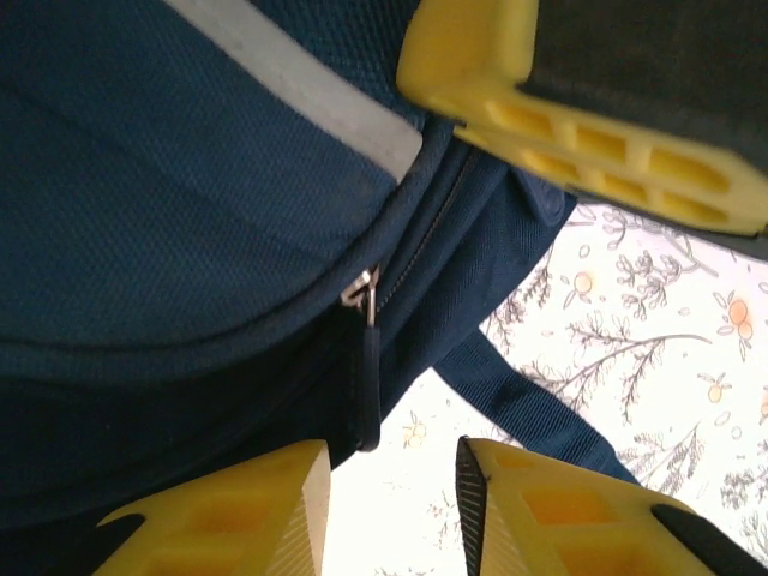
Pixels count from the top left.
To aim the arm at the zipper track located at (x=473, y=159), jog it one inch right and two inches up.
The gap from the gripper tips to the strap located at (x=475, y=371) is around three inches.
